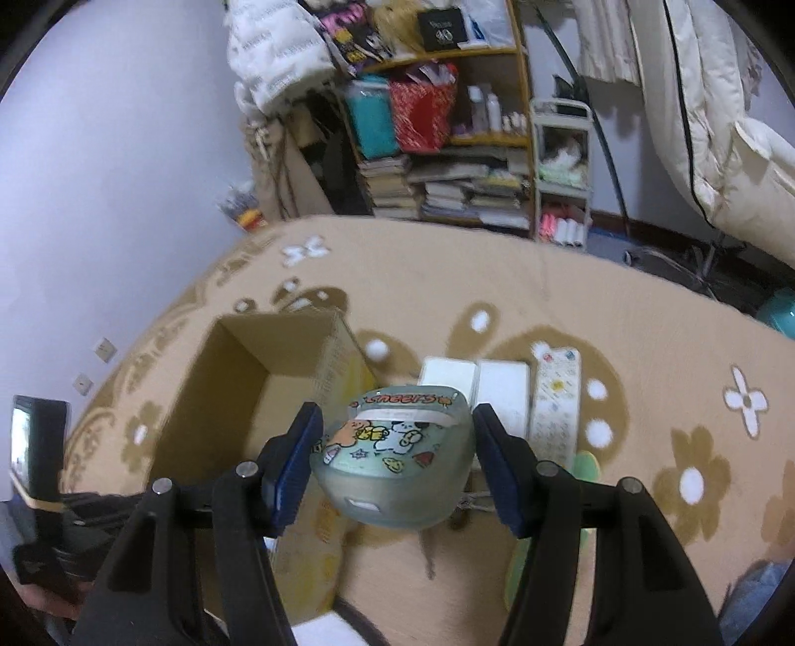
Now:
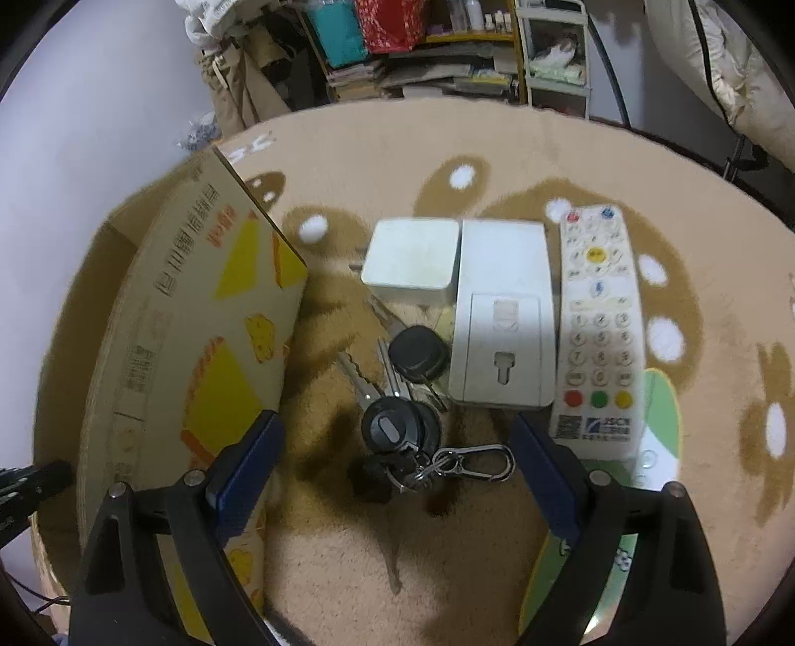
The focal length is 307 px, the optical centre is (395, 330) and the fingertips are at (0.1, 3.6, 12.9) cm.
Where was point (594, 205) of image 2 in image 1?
[563, 347]
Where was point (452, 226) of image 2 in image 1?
[472, 366]
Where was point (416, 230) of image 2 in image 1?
[450, 367]
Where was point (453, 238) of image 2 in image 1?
[472, 374]
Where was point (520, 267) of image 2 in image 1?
[510, 394]
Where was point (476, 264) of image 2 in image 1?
[485, 391]
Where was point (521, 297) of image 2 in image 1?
[509, 413]
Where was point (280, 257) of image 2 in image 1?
[365, 376]
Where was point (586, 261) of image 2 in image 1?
[550, 389]
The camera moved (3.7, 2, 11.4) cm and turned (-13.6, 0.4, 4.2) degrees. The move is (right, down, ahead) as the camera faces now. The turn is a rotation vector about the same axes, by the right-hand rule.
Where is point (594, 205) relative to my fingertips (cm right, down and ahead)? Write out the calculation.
Same point in image 1: (563, 347)
Lens distortion: too large to triangulate
Depth ≈ 16.2 cm
Right of the camera ≈ 13.3 cm
Down from the camera ≈ -8.4 cm
From the fingertips = (right, down, depth) − fingertips = (13.3, -8.4, 16.2) − (0.1, 3.6, 12.9) = (13.2, -12.0, 3.3) cm
Between the fingers? no
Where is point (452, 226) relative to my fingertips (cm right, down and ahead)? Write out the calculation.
Same point in image 1: (472, 366)
Lens distortion: too large to triangulate
Depth ≈ 16.0 cm
Right of the camera ≈ 3.1 cm
Down from the camera ≈ -5.7 cm
From the fingertips = (right, down, depth) − fingertips = (3.1, -5.7, 16.0) − (0.1, 3.6, 12.9) = (3.0, -9.3, 3.1) cm
Between the fingers? no
